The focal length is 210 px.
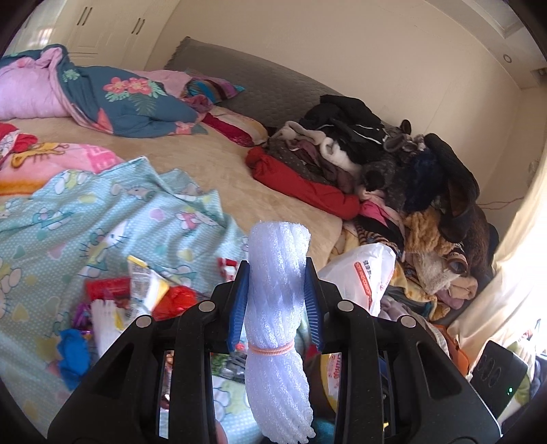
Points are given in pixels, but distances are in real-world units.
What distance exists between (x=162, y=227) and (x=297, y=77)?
1.542 metres

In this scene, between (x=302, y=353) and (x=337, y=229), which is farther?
(x=337, y=229)

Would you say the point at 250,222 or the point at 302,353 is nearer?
the point at 302,353

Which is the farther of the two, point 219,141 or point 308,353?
point 219,141

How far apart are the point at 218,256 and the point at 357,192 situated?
0.786 m

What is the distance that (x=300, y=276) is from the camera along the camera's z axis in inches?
4.09

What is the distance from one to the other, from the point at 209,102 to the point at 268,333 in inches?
52.07

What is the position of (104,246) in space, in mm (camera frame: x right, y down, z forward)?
(-255, 44, 241)

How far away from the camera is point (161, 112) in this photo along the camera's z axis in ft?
2.331

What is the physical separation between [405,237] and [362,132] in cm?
55.5

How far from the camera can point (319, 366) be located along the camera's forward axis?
0.275 metres

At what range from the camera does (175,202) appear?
0.433m

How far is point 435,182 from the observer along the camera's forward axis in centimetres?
73.4

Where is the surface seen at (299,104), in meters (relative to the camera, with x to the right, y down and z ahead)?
(0.192, -0.810, 1.351)

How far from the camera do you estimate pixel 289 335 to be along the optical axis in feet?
0.322

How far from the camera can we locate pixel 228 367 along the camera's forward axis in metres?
0.204

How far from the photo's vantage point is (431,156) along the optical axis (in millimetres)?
752

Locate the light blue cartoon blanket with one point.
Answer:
(85,222)
